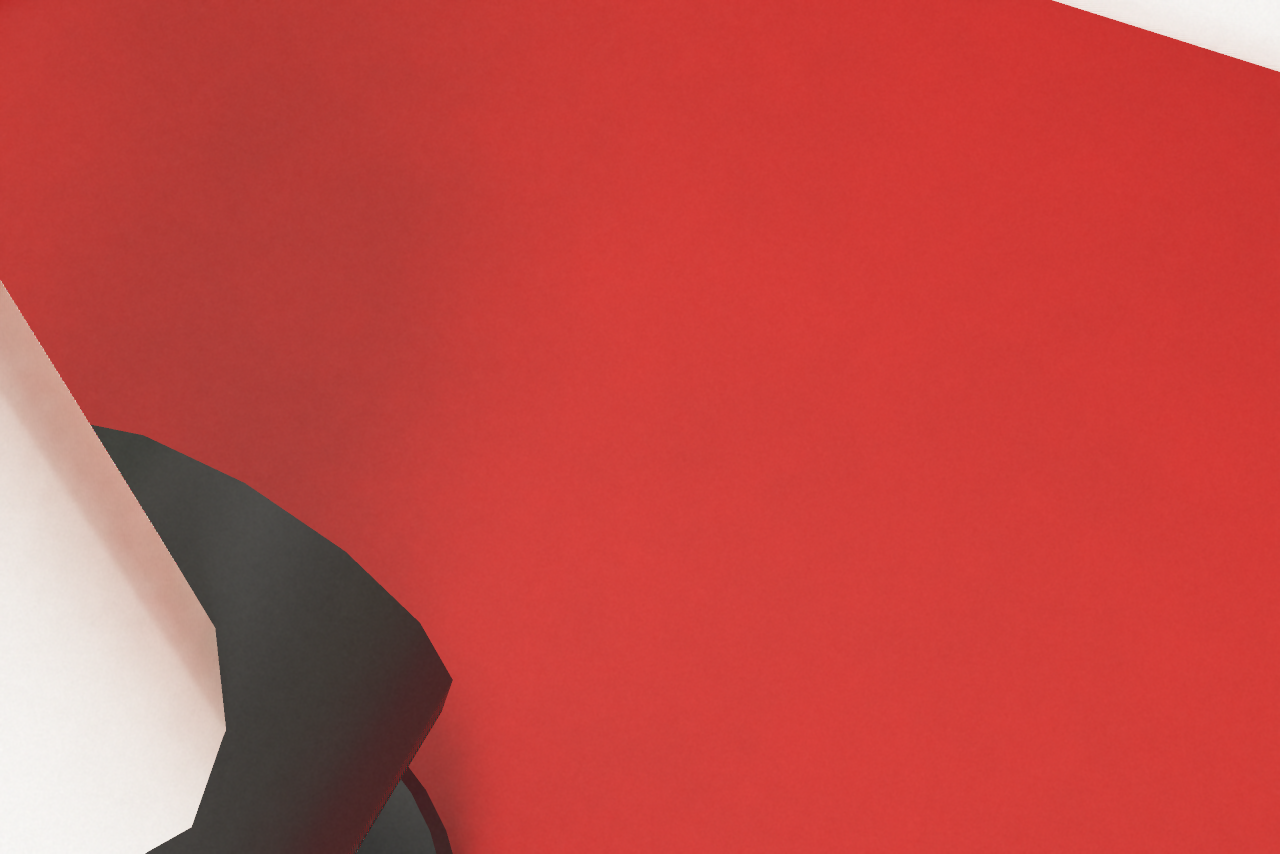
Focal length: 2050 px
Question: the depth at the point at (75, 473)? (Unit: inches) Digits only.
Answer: 12.8

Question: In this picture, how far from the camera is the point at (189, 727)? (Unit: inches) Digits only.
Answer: 14.8

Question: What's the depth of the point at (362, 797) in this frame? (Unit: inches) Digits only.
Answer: 16.5

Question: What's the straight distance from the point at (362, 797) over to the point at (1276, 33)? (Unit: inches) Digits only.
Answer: 12.2

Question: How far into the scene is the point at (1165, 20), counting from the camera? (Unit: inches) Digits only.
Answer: 6.2

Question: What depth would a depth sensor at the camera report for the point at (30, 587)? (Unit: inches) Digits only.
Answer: 12.4

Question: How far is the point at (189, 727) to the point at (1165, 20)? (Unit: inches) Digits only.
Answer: 10.4

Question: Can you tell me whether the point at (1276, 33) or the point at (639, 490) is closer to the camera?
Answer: point at (1276, 33)

